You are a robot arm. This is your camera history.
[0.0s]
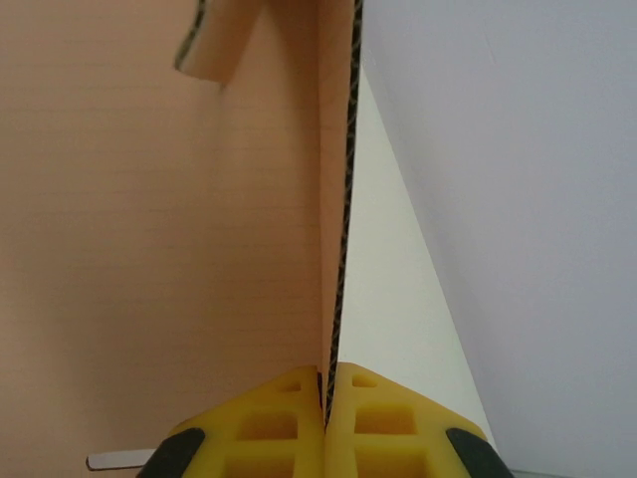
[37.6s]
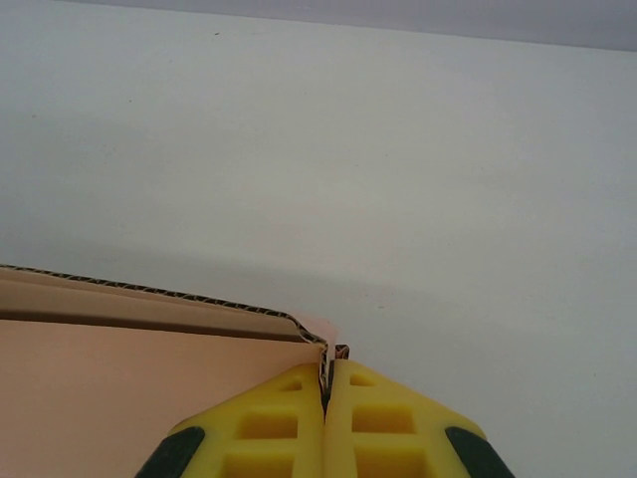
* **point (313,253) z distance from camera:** 25.1 cm.
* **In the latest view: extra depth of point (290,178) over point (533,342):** 8.2 cm.
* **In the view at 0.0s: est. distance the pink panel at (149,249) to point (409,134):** 42.0 cm.
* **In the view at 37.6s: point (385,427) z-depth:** 7.2 cm.
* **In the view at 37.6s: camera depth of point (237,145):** 31.9 cm.
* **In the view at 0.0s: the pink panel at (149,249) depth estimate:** 7.7 cm.
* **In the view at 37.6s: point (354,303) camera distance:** 22.8 cm.
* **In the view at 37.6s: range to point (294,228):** 26.4 cm.
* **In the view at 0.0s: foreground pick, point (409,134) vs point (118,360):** Point (118,360).
